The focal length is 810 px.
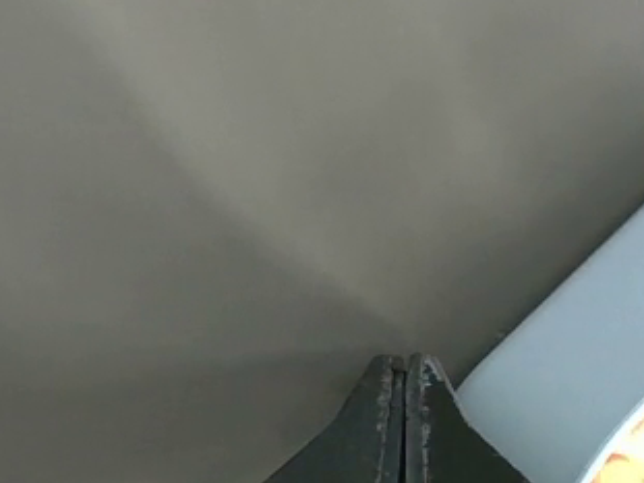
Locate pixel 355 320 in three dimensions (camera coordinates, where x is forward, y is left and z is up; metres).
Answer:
(0.141, -0.006, -0.014)

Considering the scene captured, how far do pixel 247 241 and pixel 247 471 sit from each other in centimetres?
3.9

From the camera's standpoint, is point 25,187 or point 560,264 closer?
point 25,187

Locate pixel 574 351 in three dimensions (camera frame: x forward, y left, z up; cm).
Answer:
(13.8, -4.4, -1.9)

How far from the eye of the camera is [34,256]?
0.380 feet

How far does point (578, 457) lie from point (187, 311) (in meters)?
0.064

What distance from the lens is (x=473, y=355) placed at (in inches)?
6.06

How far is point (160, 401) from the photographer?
12.8 cm

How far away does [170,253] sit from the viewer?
4.89 inches

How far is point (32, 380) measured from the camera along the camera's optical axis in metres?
0.119

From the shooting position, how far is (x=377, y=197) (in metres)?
0.139

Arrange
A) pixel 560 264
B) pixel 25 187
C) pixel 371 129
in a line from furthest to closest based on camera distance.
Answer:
pixel 560 264 → pixel 371 129 → pixel 25 187

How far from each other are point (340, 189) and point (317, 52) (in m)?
0.022

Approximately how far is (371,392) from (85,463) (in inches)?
1.74

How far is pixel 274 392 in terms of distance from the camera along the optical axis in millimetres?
136

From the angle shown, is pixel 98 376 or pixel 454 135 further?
pixel 454 135

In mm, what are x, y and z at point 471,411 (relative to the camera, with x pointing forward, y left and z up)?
(141, -27, -30)

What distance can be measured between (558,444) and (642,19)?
0.088 metres

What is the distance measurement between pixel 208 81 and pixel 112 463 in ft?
0.195

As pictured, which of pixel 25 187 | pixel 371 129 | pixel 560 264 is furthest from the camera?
pixel 560 264

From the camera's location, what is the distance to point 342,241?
0.449 ft

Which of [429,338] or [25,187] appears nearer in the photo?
[25,187]

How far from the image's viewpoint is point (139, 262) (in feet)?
0.402
